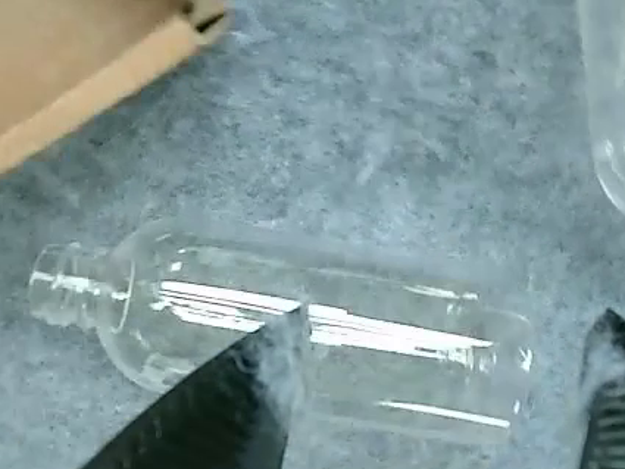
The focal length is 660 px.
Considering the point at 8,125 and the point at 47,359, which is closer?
the point at 8,125

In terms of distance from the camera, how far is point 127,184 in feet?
0.536

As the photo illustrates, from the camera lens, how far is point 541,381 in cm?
18.7

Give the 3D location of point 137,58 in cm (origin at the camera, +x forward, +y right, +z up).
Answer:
(11.2, -2.9, 3.0)

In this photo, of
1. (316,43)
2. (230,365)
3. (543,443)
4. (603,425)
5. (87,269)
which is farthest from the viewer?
(543,443)

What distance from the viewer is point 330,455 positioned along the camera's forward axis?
19.6 centimetres

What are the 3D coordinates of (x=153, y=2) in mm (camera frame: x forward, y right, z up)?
(146, -35, 51)

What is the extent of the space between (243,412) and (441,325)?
3.41 inches

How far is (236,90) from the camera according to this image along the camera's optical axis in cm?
15.5

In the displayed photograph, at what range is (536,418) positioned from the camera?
0.628 ft

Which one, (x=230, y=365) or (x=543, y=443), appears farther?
(x=543, y=443)

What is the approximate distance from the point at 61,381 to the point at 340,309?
0.079 metres

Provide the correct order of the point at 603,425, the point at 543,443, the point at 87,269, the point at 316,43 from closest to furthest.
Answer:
the point at 603,425
the point at 316,43
the point at 87,269
the point at 543,443

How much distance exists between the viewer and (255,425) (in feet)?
0.342

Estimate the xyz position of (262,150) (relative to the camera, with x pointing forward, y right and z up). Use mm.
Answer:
(160, -12, 20)

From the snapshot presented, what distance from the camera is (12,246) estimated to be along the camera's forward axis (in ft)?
0.554

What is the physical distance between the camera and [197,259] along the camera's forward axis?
0.561 ft

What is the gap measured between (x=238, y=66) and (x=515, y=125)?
67 mm

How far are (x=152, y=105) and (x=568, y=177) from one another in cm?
10.2

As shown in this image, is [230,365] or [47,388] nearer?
[230,365]

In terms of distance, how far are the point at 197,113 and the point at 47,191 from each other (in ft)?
0.138

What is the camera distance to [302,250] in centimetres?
17.0
